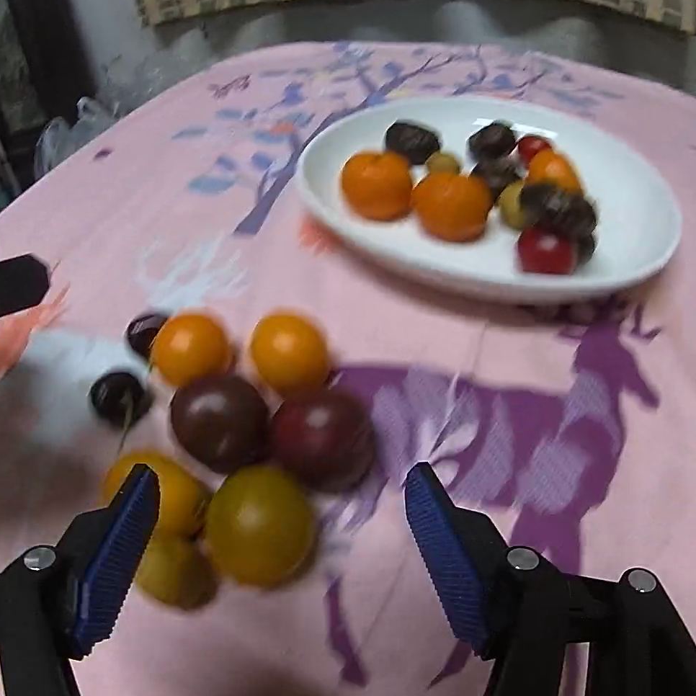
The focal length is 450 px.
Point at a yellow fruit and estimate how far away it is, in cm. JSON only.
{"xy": [259, 521], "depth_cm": 13.2}
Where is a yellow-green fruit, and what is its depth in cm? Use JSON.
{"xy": [174, 573], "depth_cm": 13.6}
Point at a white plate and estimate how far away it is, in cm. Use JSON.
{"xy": [639, 215], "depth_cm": 20.5}
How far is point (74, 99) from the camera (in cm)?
129.9
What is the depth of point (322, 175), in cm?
27.6
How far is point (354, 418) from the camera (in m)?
0.150
